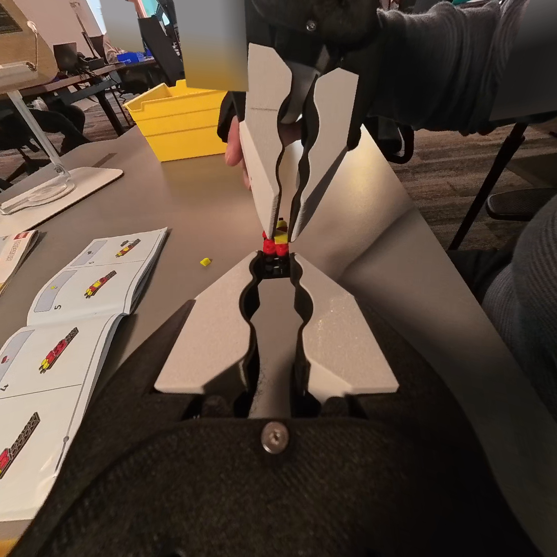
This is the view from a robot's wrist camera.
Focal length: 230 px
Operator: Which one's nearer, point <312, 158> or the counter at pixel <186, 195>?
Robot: point <312, 158>
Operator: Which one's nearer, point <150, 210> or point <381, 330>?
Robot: point <381, 330>
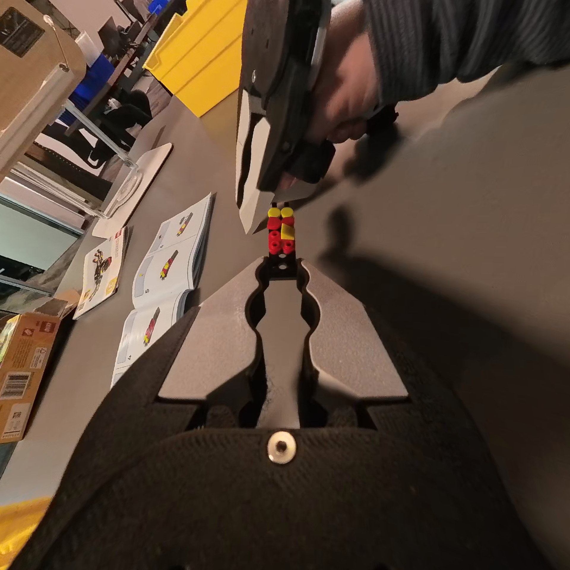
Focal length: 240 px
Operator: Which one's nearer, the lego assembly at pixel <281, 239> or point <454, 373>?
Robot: point <454, 373>
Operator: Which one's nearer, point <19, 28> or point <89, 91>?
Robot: point <19, 28>
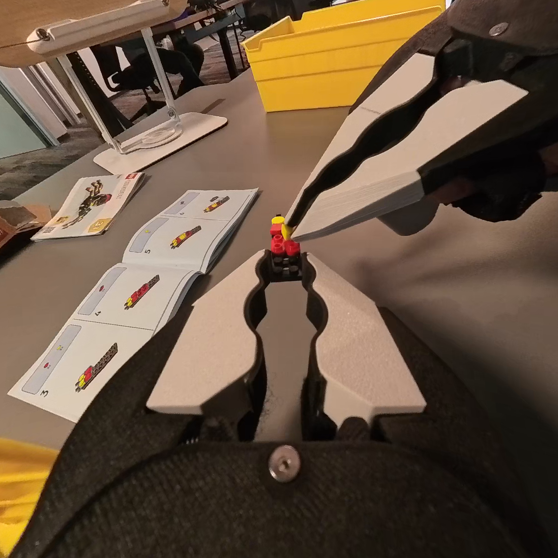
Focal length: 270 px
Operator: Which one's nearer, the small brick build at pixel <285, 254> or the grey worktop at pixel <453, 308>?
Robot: the small brick build
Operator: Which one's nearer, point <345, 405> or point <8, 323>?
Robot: point <345, 405>
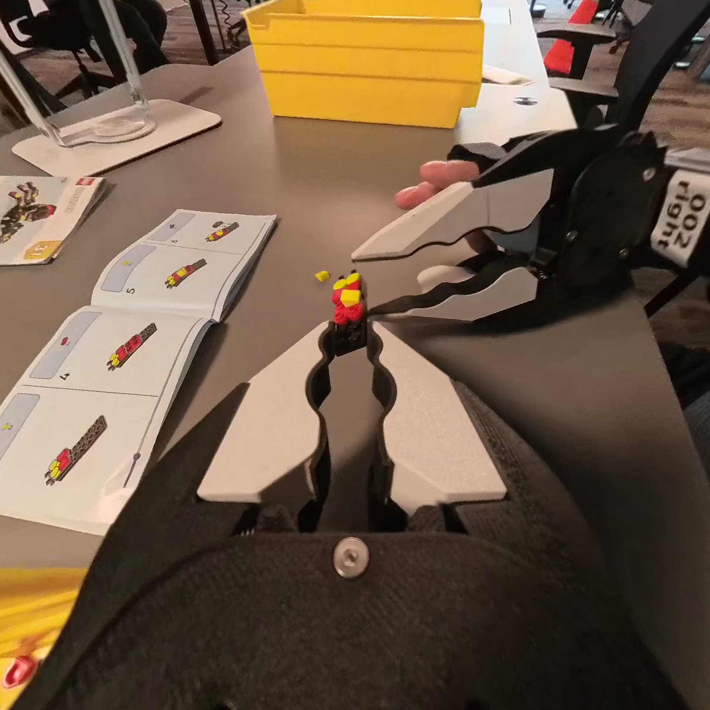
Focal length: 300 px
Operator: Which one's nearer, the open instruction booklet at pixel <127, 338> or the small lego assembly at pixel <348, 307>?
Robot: the small lego assembly
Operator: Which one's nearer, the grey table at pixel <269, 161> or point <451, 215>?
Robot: point <451, 215>
